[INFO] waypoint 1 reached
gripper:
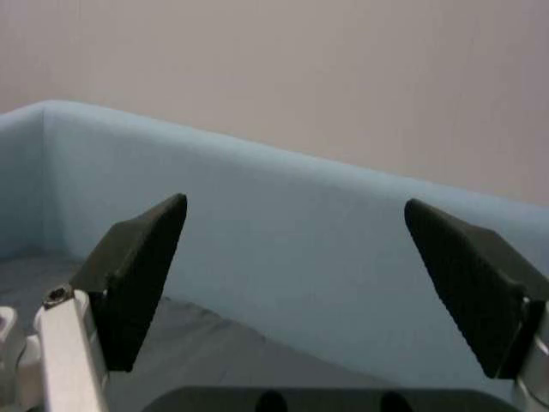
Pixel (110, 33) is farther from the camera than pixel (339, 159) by 11.3 centimetres.
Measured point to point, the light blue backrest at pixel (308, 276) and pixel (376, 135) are 31.2 centimetres apart.
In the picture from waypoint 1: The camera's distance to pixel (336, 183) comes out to 65.1 centimetres.
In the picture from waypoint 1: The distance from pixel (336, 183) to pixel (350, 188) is 3.2 centimetres.
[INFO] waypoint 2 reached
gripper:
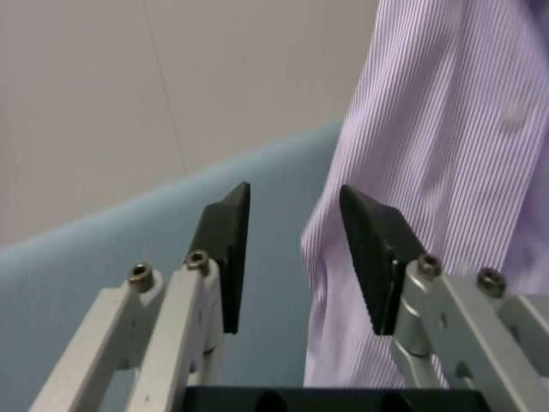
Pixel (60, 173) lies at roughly 48.0 centimetres from the camera.
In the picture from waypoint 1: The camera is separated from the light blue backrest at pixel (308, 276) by 70.2 centimetres.
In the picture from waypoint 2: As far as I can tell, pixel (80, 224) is 43.6 centimetres from the camera.
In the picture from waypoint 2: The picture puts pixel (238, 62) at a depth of 59.5 centimetres.
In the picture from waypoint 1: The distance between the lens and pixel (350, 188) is 64.3 centimetres.
